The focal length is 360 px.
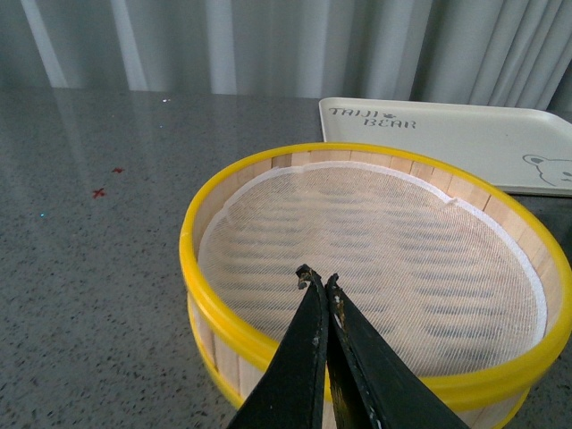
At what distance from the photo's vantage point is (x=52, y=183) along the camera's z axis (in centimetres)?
36.2

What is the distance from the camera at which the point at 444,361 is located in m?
0.179

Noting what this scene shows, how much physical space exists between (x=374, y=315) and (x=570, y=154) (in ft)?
1.550

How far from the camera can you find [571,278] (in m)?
0.180

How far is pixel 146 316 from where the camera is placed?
228 millimetres

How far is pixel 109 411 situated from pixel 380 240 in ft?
0.636

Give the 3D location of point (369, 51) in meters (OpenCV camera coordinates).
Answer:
(0.144, -0.290, 0.611)

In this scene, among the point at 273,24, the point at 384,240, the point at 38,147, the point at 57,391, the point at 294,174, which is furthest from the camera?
the point at 273,24

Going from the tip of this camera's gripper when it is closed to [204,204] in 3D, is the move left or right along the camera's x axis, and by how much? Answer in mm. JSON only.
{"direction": "left", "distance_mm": 61}

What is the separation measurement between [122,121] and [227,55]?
20.5 cm

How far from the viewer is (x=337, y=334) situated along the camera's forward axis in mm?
78

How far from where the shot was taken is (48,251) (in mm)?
277

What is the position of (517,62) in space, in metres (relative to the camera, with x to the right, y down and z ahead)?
(0.383, -0.261, 0.583)

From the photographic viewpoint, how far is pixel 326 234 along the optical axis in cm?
26.0

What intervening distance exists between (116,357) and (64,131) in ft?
1.285

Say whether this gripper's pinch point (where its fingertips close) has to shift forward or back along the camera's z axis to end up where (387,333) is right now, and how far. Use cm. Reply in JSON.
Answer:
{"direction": "forward", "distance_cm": 8.9}

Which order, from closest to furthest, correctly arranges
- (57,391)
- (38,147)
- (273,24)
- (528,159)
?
(57,391) < (38,147) < (528,159) < (273,24)

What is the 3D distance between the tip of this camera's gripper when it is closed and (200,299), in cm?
7.8

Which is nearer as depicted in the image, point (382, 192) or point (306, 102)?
point (382, 192)

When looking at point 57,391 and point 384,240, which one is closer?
point 57,391

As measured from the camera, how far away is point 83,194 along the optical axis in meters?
0.348

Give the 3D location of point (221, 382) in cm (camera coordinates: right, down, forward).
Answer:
(-3.3, 8.2, 18.0)

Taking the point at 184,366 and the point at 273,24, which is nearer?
the point at 184,366

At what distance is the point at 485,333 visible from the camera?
0.193 m

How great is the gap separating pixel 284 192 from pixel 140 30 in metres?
0.452

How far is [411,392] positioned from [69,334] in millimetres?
220

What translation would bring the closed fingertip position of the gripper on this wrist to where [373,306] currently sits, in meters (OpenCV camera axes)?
(0.042, 0.028, 0.105)
